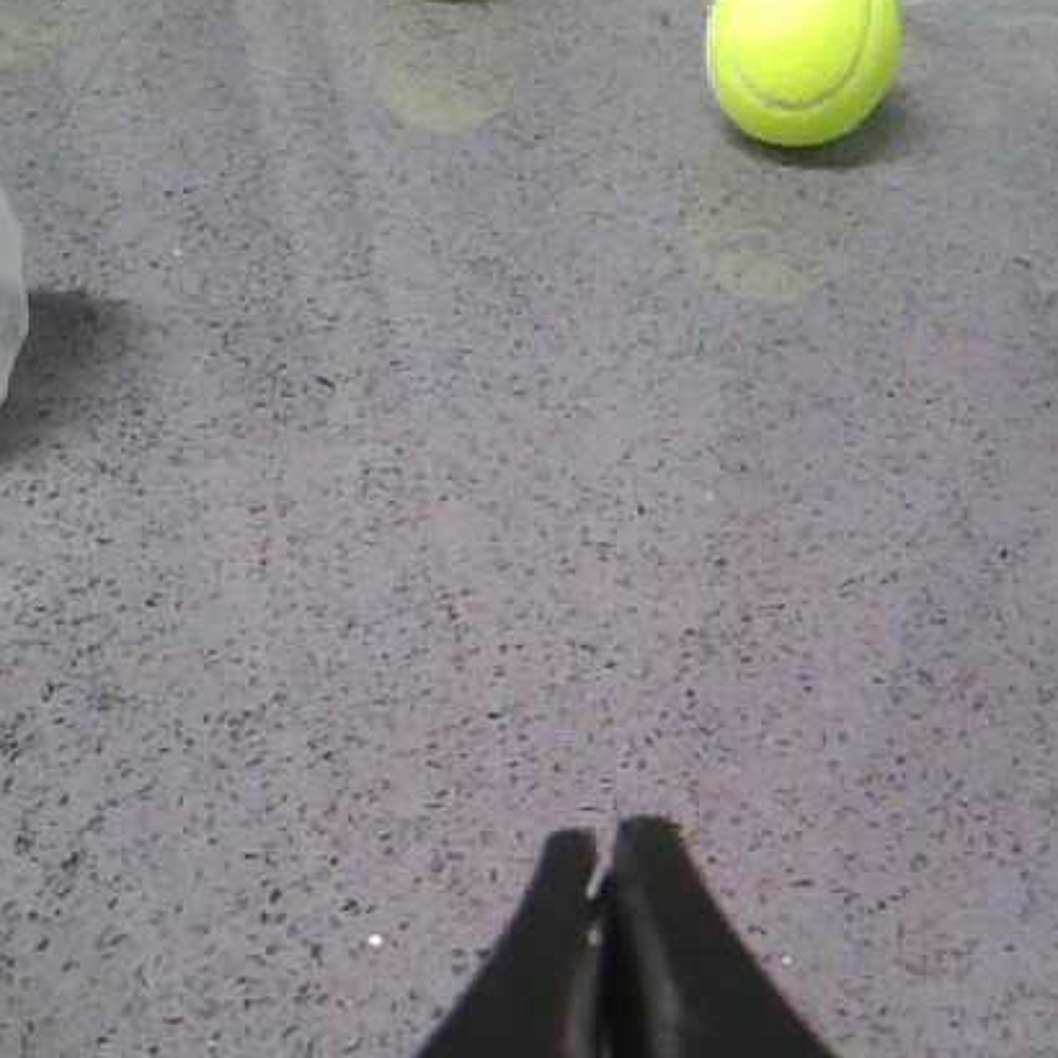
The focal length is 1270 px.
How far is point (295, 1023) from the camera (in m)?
0.238
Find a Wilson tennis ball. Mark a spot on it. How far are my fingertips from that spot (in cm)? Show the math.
Where the fingertips would meet: at (640, 922), depth ≈ 11.7 cm
Wilson tennis ball: at (803, 55), depth ≈ 42.4 cm
Ahead = object depth − fingertip depth = 42.4 − 11.7 = 30.7 cm
Right of the fingertips ≈ 6.2 cm
Down from the fingertips ≈ -20.4 cm
Distance = √(ahead² + right² + down²) = √(30.7² + 6.2² + (-20.4)²) = 37.4 cm
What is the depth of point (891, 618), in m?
0.313
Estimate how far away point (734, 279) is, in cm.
40.5
